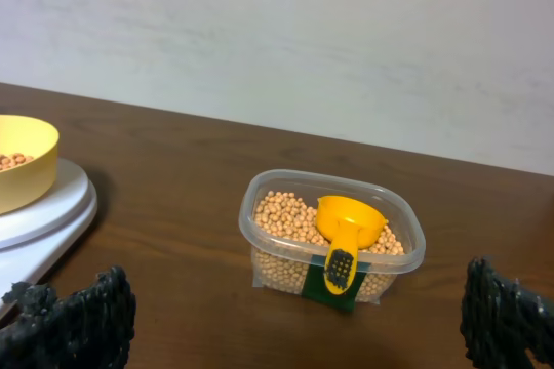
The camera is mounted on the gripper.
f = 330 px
Input: Which of the white scale at x=20, y=240 and the yellow scoop at x=350, y=224 has the smaller distance to the fingertips?
a) the white scale
b) the yellow scoop
Output: b)
Input: After a 110 millimetres push forward along its pointing axis, is the end effector still shy of the bowl at x=5, y=134?
a) Yes
b) No
Output: a)
Input: How far must I translate sideways so my jaws align with the bowl at x=5, y=134?
a) right by 279 millimetres
b) left by 279 millimetres
Output: b)
